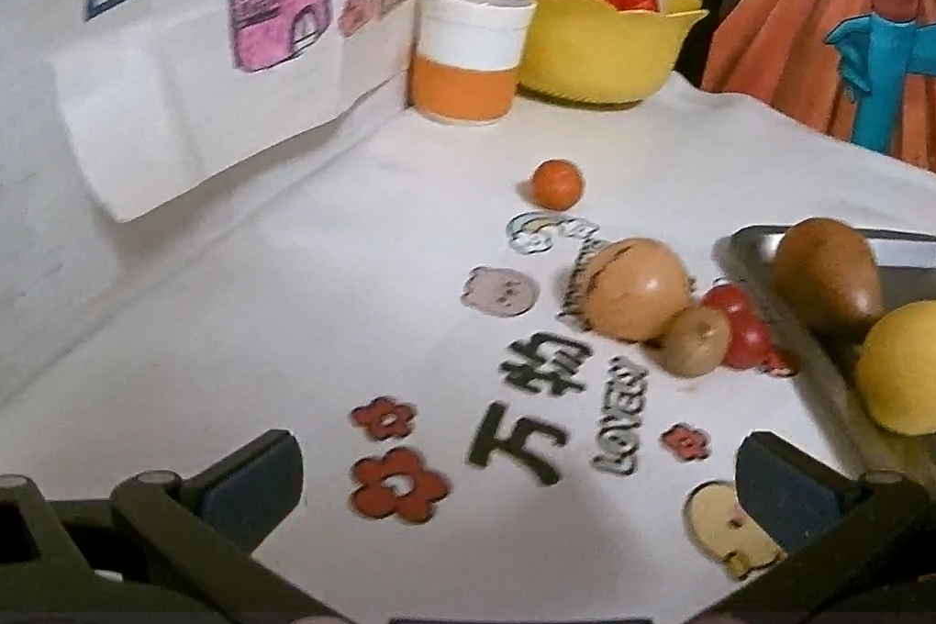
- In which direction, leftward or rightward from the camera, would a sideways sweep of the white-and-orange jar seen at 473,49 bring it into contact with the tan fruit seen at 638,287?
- rightward
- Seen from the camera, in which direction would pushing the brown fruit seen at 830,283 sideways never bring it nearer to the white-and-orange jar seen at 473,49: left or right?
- right
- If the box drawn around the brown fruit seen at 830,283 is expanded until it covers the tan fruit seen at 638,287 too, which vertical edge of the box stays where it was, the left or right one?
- right
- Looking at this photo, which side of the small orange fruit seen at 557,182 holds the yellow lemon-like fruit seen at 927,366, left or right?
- right
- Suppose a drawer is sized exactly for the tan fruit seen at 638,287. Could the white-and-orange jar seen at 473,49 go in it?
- no
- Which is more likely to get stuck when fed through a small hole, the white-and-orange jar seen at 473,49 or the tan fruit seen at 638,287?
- the white-and-orange jar
